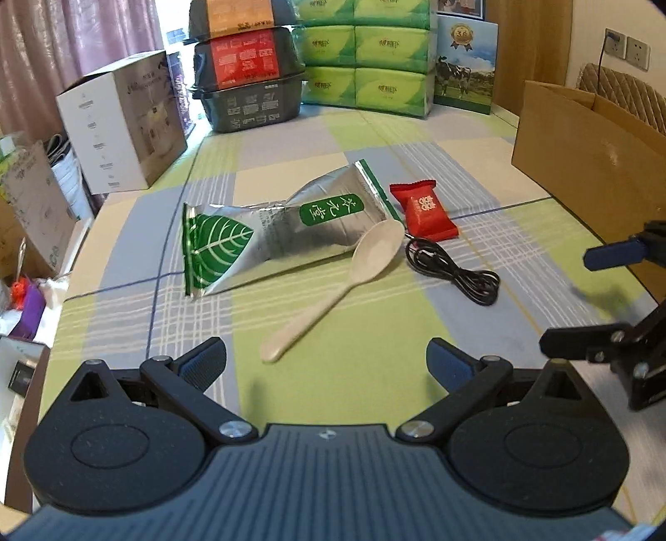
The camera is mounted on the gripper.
How far does the camera sit from pixel (475, 245) (millimetres)? Tell me briefly.
=> Around 262 mm.
Report the depth value at pixel (226, 255). I need it in millimetres. Tell me briefly.
=> The depth is 236 mm.
For this image, determine the depth of pixel (426, 184). I need it in millimetres. Tell me briefly.
=> The camera is 283 mm from pixel (426, 184).
